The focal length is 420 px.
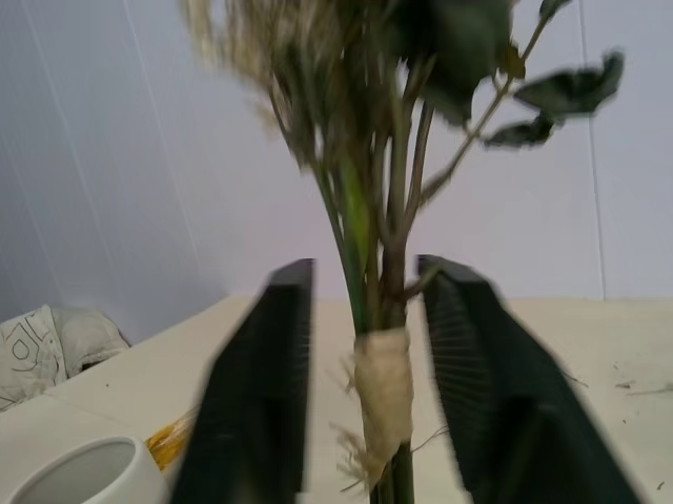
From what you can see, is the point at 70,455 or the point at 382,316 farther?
the point at 70,455

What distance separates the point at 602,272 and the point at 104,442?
2.054 feet

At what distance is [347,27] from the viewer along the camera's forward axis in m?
0.086

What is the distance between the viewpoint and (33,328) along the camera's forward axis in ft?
3.517

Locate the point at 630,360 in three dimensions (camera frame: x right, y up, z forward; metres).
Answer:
(0.305, -0.112, 0.414)

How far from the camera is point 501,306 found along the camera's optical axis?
73 mm

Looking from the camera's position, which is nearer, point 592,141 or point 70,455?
point 70,455

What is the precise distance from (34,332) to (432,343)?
1276mm

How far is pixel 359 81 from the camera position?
0.089m

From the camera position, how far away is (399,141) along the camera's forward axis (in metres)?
0.094

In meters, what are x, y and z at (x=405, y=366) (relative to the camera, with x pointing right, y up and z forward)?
(0.018, -0.027, 0.096)

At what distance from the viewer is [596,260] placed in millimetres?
581

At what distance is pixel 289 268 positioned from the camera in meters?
0.086

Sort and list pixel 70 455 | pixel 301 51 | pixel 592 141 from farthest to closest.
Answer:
1. pixel 592 141
2. pixel 70 455
3. pixel 301 51

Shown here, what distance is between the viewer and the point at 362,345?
0.320 ft

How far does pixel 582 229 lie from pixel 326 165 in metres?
0.600

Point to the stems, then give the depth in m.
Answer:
(393, 278), 0.097 m

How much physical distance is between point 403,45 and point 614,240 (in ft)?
1.985
